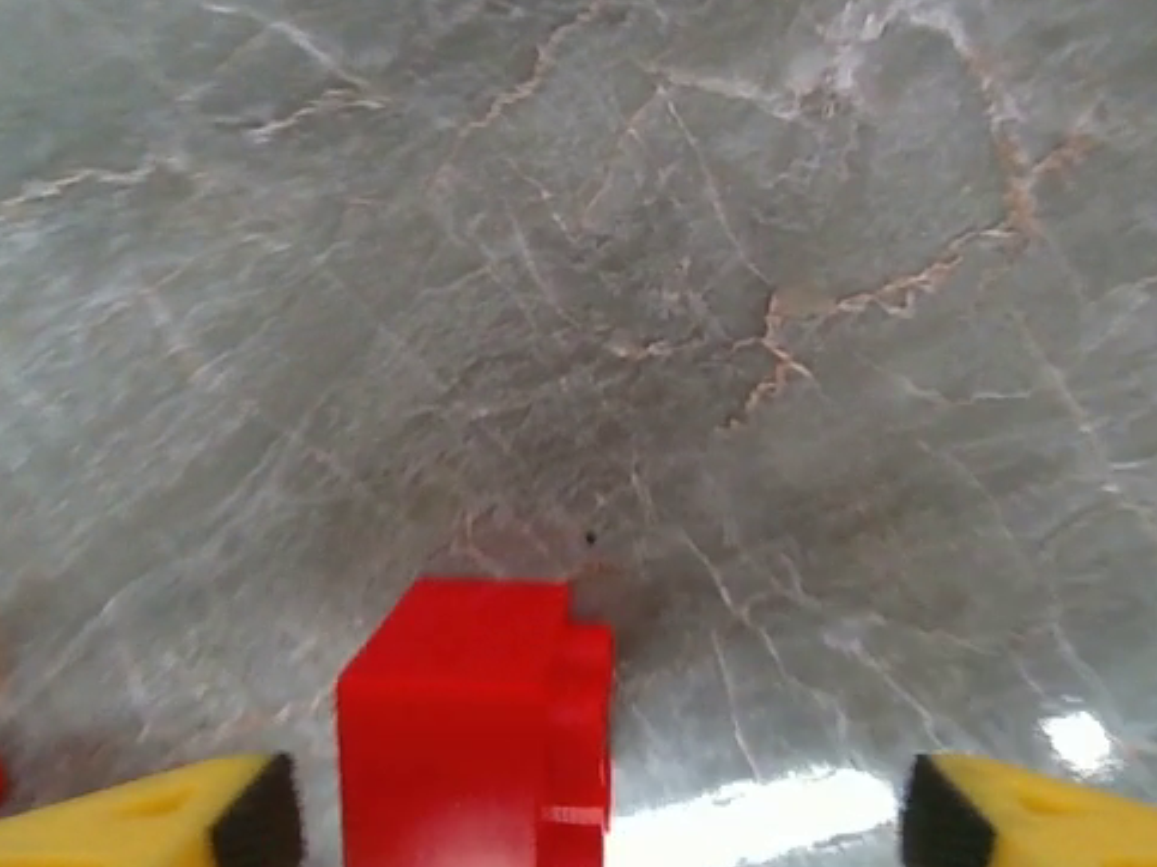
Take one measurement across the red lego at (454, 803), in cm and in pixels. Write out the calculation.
True size ≈ 2.5 cm
Opposite edges: (341, 803), (609, 803)
Apparent size = 609 − 341 = 268 px
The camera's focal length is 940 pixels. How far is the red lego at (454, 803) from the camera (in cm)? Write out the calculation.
Depth = focal length × true size ÷ apparent size = 940 × 2.5 ÷ 268 = 8.8 cm
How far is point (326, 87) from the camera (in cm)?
10.7
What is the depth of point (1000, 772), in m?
0.084
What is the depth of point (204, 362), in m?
0.113
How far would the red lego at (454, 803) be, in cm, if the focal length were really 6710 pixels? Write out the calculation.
Depth = focal length × true size ÷ apparent size = 6710 × 2.5 ÷ 268 = 62.6 cm
